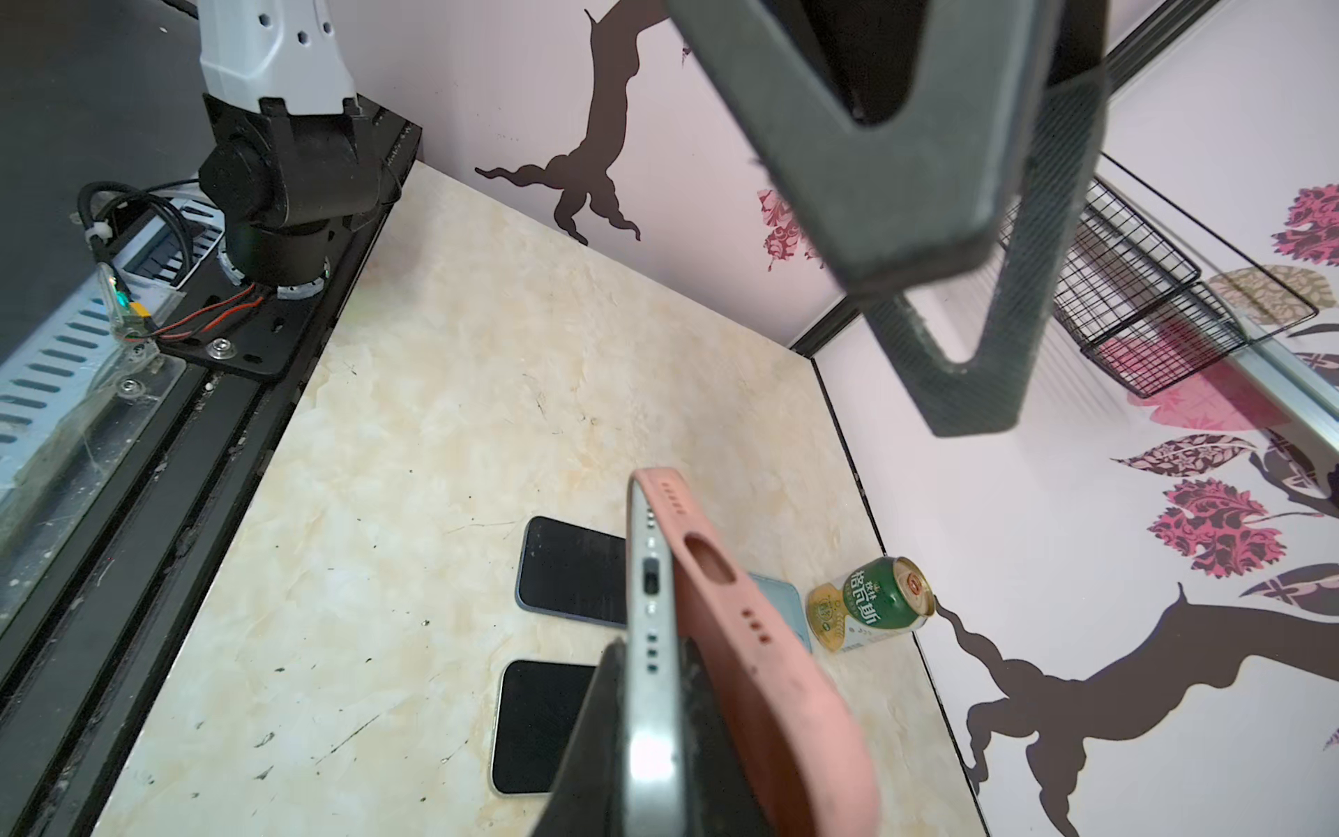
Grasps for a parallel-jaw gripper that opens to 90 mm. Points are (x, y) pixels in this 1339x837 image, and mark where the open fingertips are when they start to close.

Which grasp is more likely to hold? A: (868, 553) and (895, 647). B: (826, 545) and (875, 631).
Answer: A

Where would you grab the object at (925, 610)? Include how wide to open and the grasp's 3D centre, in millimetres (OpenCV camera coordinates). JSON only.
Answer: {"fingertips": [[863, 553], [909, 645]], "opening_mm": 84, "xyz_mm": [235, 186, 467]}

